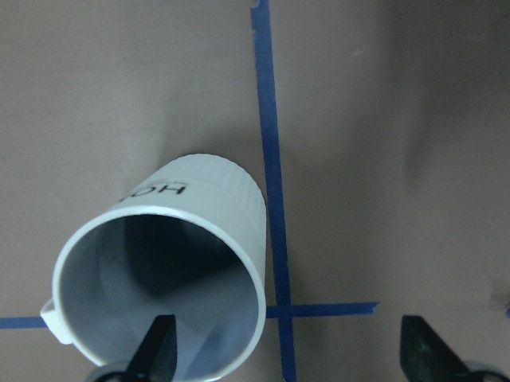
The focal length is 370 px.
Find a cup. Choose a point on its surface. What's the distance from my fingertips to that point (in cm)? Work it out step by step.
Where the fingertips would meet: at (285, 324), depth ≈ 16.0 cm
Cup: at (178, 248), depth ≈ 24.2 cm
Ahead = object depth − fingertip depth = 24.2 − 16.0 = 8.2 cm
Right of the fingertips ≈ -6.4 cm
Down from the fingertips ≈ -2.1 cm
Distance = √(ahead² + right² + down²) = √(8.2² + (-6.4)² + (-2.1)²) = 10.6 cm
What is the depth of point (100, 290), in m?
0.175
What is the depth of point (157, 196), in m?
0.143
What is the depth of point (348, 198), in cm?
22.6
